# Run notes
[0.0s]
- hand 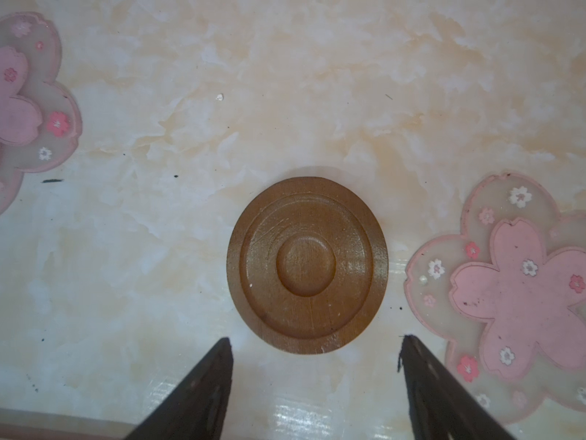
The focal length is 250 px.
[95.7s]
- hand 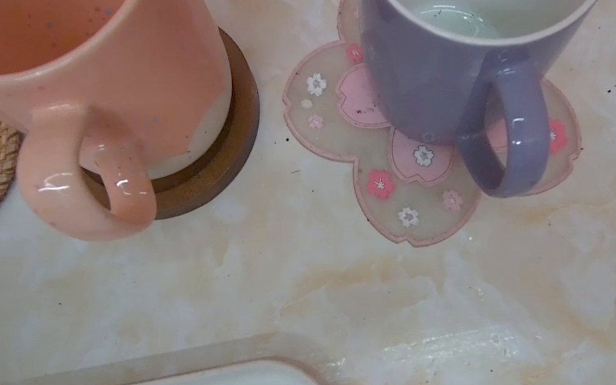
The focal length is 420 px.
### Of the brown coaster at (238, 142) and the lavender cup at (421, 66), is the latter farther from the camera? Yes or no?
no

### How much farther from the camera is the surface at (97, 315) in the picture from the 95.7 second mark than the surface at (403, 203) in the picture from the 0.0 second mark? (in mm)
44 mm

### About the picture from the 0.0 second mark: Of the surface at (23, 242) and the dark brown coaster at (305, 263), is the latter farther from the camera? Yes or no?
no

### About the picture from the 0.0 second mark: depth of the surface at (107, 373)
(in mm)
approx. 188 mm

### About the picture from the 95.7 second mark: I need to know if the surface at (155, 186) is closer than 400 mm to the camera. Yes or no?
yes

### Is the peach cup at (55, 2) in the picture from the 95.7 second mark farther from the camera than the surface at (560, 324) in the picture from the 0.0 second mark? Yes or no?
yes

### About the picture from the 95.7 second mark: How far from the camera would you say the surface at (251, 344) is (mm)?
approx. 198 mm

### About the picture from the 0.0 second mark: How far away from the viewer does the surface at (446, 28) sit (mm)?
approx. 171 mm

